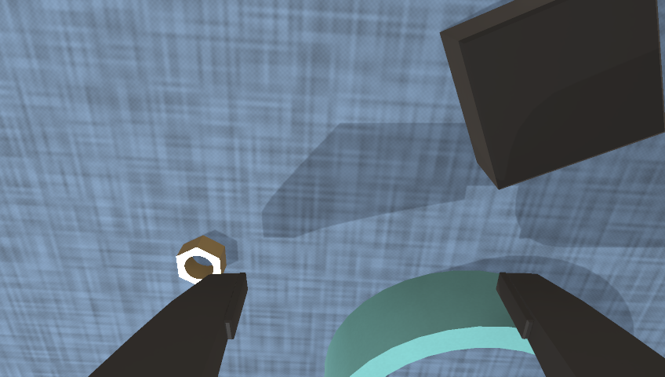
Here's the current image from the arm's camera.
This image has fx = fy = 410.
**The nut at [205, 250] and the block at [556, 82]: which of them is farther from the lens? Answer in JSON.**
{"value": "nut"}

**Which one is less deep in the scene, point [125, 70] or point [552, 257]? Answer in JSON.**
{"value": "point [125, 70]"}

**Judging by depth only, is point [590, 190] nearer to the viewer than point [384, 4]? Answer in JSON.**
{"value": false}

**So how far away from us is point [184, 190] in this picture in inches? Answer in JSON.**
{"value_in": 4.7}

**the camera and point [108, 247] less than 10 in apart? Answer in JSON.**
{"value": true}

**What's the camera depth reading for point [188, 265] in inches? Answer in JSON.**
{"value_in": 4.9}

